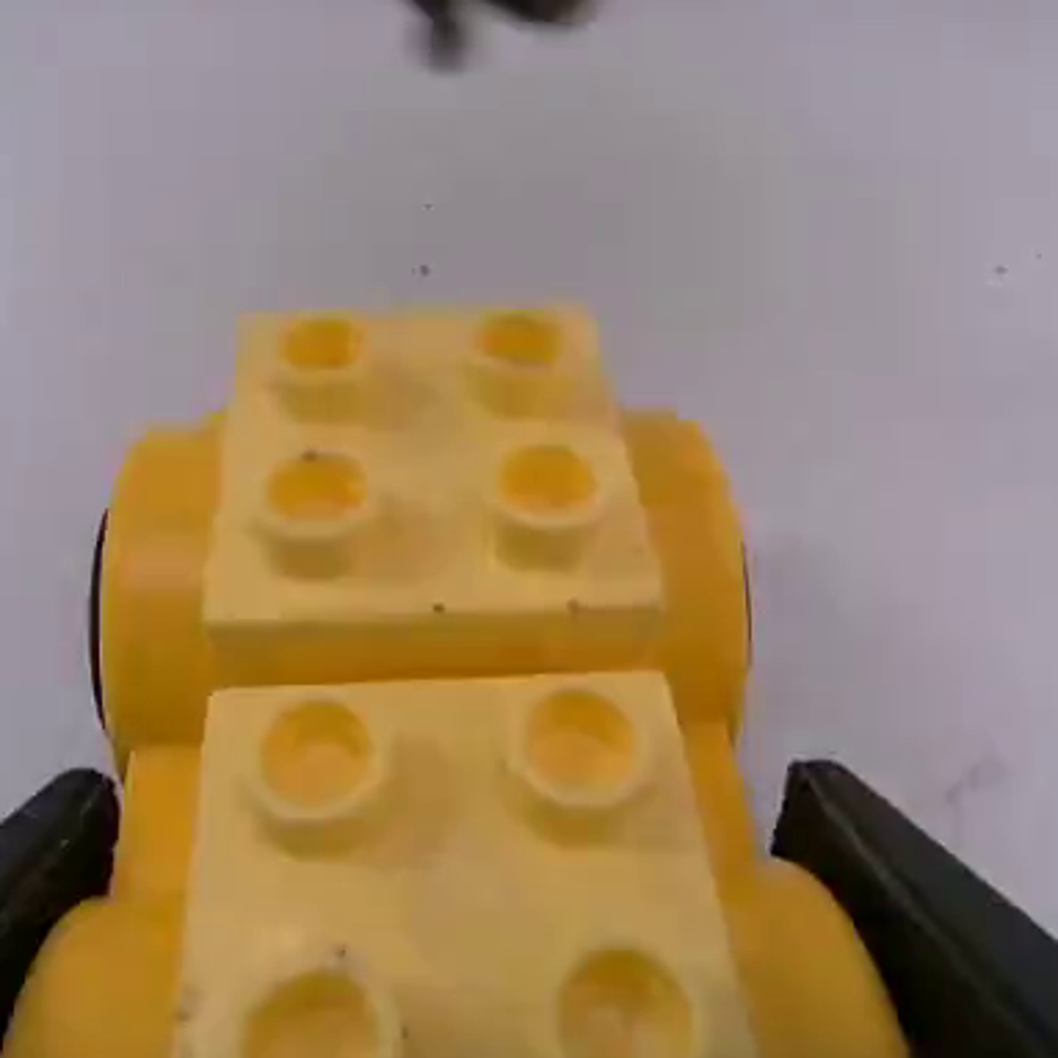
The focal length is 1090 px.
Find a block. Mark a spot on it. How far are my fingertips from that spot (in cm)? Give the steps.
Where the fingertips would meet: at (467, 830), depth ≈ 9.5 cm
Block: at (451, 888), depth ≈ 6.2 cm
Ahead = object depth − fingertip depth = 6.2 − 9.5 = -3.3 cm
Right of the fingertips ≈ -0.1 cm
Down from the fingertips ≈ -0.9 cm
Straight-line distance = √(ahead² + right² + down²) = √((-3.3)² + (-0.1)² + (-0.9)²) = 3.4 cm
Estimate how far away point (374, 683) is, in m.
0.072
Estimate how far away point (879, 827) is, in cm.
7.7
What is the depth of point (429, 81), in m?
0.217
